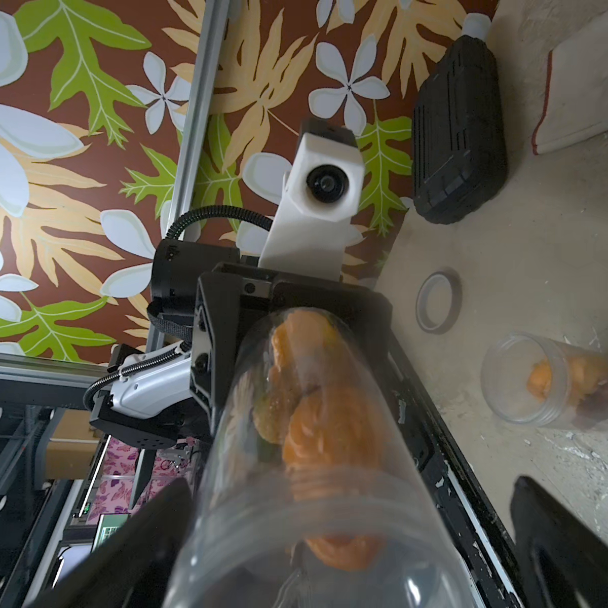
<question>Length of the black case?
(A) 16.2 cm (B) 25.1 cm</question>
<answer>B</answer>
